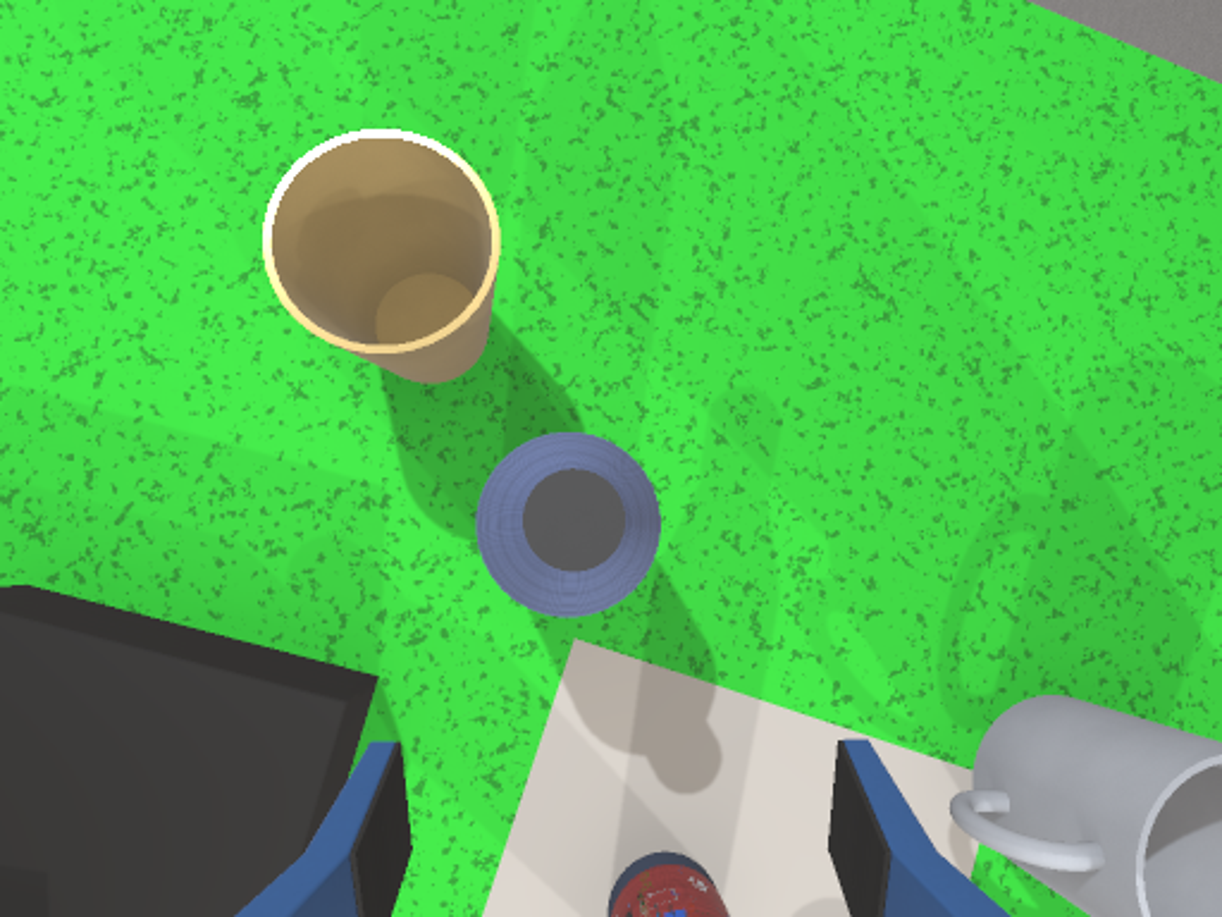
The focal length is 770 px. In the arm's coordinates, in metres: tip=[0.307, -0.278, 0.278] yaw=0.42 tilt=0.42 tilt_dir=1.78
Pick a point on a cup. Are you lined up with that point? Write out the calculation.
Cup: pixel (387, 251)
Where the gripper would land: (569, 621)
Error right in the picture ≈ -0.086 m
Error up in the picture ≈ 0.175 m
Picture right, in the arm's axes = (cos(yaw), sin(yaw)) = (cos(0.42), sin(0.42)) = (0.913, 0.408)
Picture up, in the arm's axes = (-sin(yaw), cos(yaw)) = (-0.408, 0.913)
Move = error right × picture right + error up × picture up = -0.086 × (0.913, 0.408) + 0.175 × (-0.408, 0.913) = (-0.150, 0.125) m
Target = tip + move = (0.307, -0.278) + (-0.150, 0.125) = (0.157, -0.153) m
Length of the move = √((-0.150)² + 0.125²) = 0.195 m
Lined up (within 0.02 m)? 0.195 ≥ 0.02, so no
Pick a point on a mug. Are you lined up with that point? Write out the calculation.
Mug: pixel (1101, 808)
Where the gripper would land: (569, 621)
Error right in the picture ≈ 0.208 m
Error up in the picture ≈ -0.067 m
Picture right, in the arm's axes = (cos(yaw), sin(yaw)) = (cos(0.42), sin(0.42)) = (0.913, 0.408)
Picture up, in the arm's axes = (-sin(yaw), cos(yaw)) = (-0.408, 0.913)
Move = error right × picture right + error up × picture up = 0.208 × (0.913, 0.408) + (-0.067) × (-0.408, 0.913) = (0.217, 0.024) m
Target = tip + move = (0.307, -0.278) + (0.217, 0.024) = (0.524, -0.254) m
Length of the move = √(0.217² + 0.024²) = 0.218 m
Lined up (within 0.02 m)? 0.218 ≥ 0.02, so no
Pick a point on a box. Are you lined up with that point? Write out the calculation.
Box: pixel (158, 760)
Where the gripper would land: (569, 621)
Error right in the picture ≈ -0.165 m
Error up in the picture ≈ -0.045 m
Picture right, in the arm's axes = (cos(yaw), sin(yaw)) = (cos(0.42), sin(0.42)) = (0.913, 0.408)
Picture up, in the arm's axes = (-sin(yaw), cos(yaw)) = (-0.408, 0.913)
Move = error right × picture right + error up × picture up = -0.165 × (0.913, 0.408) + (-0.045) × (-0.408, 0.913) = (-0.132, -0.108) m
Target = tip + move = (0.307, -0.278) + (-0.132, -0.108) = (0.175, -0.386) m
Length of the move = √((-0.132)² + (-0.108)²) = 0.171 m
Lined up (within 0.02 m)? 0.171 ≥ 0.02, so no
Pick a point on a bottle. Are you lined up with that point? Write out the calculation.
Bottle: pixel (569, 524)
Where the gripper would land: (569, 621)
Error right in the picture ≈ -0.005 m
Error up in the picture ≈ 0.045 m
Picture right, in the arm's axes = (cos(yaw), sin(yaw)) = (cos(0.42), sin(0.42)) = (0.913, 0.408)
Picture up, in the arm's axes = (-sin(yaw), cos(yaw)) = (-0.408, 0.913)
Move = error right × picture right + error up × picture up = -0.005 × (0.913, 0.408) + 0.045 × (-0.408, 0.913) = (-0.023, 0.039) m
Target = tip + move = (0.307, -0.278) + (-0.023, 0.039) = (0.284, -0.239) m
Length of the move = √((-0.023)² + 0.039²) = 0.045 m
Lined up (within 0.02 m)? 0.045 ≥ 0.02, so no
